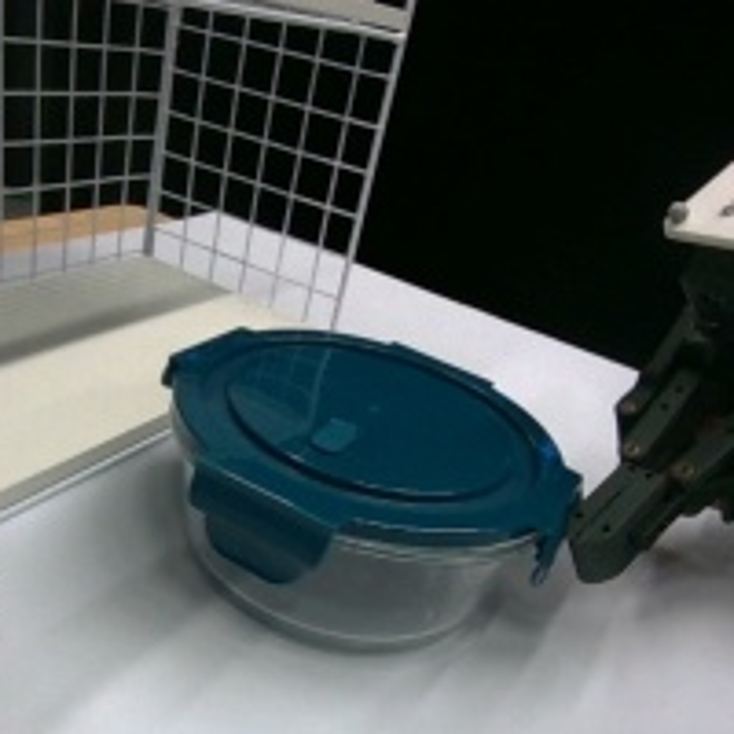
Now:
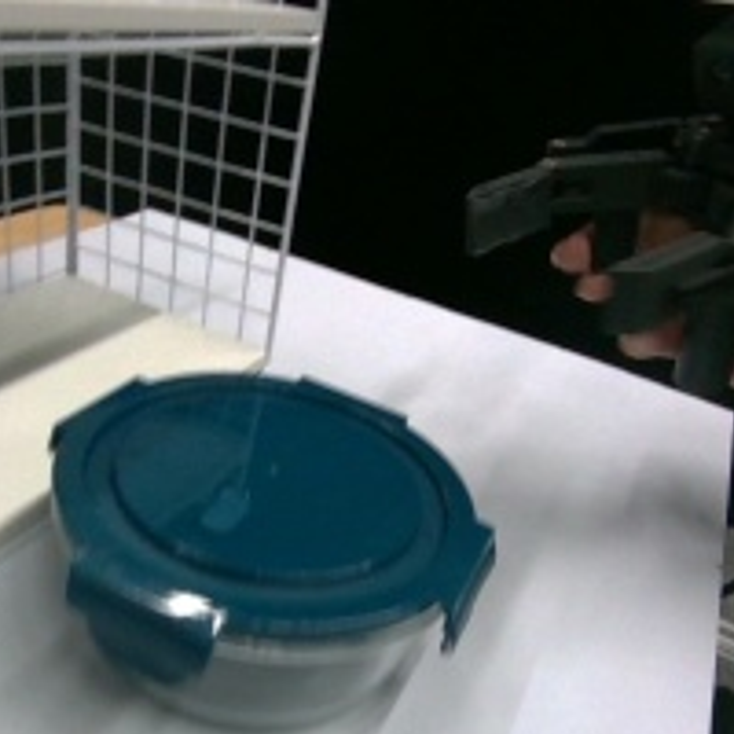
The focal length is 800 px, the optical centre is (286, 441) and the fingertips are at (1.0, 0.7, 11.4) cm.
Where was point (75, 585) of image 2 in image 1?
[199, 484]
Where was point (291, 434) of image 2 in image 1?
[388, 383]
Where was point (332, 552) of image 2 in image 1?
[434, 477]
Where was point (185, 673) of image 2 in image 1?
[298, 569]
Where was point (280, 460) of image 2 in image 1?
[380, 402]
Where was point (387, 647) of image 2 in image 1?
[485, 566]
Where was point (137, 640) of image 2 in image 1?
[253, 538]
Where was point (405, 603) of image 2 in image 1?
[502, 527]
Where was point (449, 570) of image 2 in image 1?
[541, 505]
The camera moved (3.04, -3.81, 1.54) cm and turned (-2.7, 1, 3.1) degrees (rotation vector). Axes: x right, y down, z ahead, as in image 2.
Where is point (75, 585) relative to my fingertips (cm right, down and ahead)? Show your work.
In image 1: (199, 484)
Lens distortion: small
Without the rotation = (199, 484) rotated by (2.7, -1, -3.1) degrees = (186, 451)
Parallax in y = 451 − 585 = -134 px
Pixels from centre = 451 − 441 = 10 px
Depth = (focal length × move down − pixels from centre × move ahead) / parallax = (800 × (-3.81) − 10 × 1.54) / (-134) = (-3048 − 15.4) / (-134) = -3063.4 / (-134) = 22.9 cm
Right of the camera = (x − centre x) × depth / focal length = (75 − 286) × 22.9 / 800 = -6.0 cm
Down from the camera = (y − centre y) × depth / focal length = (585 − 441) × 22.9 / 800 = 4.1 cm
From the fingertips = (right, down, depth) − fingertips = (-6.0, 4.1, 22.9) − (1.0, 0.7, 11.4) = (-7.0, 3.4, 11.5) cm
Would the fingertips close on that exact spot? no
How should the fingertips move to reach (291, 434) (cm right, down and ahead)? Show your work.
In image 1: (388, 383)
Lens distortion: small
Without the rotation = (388, 383) rotated by (2.7, -1, -3.1) degrees = (370, 340)
Parallax in y = 340 − 434 = -94 px
Pixels from centre = 340 − 441 = -101 px
Depth = (focal length × move down − pixels from centre × move ahead) / parallax = (800 × (-3.81) − (-101) × 1.54) / (-94) = (-3048 − (-155.54)) / (-94) = -2892.46 / (-94) = 30.8 cm
Right of the camera = (x − centre x) × depth / focal length = (291 − 286) × 30.8 / 800 = 0.2 cm
Down from the camera = (y − centre y) × depth / focal length = (434 − 441) × 30.8 / 800 = -0.3 cm
From the fingertips = (right, down, depth) − fingertips = (0.2, -0.3, 30.8) − (1.0, 0.7, 11.4) = (-0.8, -1.0, 19.4) cm
Would the fingertips close on that exact spot? no
